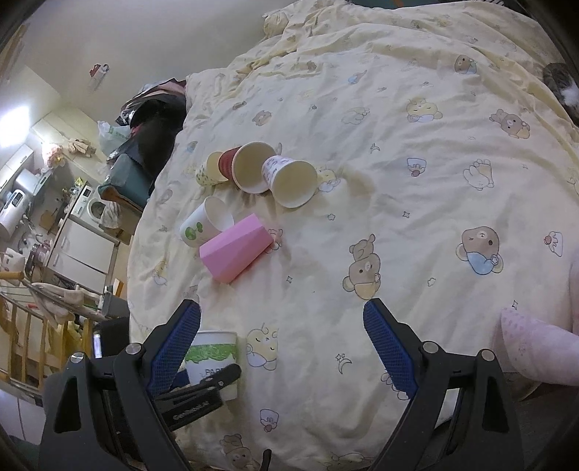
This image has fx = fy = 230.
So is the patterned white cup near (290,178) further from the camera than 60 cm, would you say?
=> no
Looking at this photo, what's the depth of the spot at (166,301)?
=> about 37.8 cm
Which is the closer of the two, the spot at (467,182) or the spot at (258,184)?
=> the spot at (467,182)
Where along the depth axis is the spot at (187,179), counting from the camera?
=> about 54.8 cm
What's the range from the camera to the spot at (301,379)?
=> about 19.7 cm
